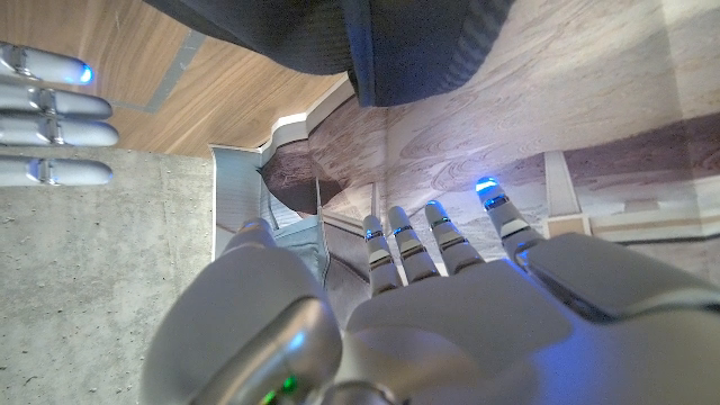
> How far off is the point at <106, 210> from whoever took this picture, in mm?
Maybe 564 millimeters.
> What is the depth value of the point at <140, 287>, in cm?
About 59.1 centimeters from the camera.
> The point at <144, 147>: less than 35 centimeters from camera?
No.
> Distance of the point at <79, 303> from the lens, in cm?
Looks like 51.4 centimeters.
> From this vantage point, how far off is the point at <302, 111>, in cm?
53.9 centimeters, roughly.
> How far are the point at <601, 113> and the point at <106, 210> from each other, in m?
Around 0.844 meters, point to point.
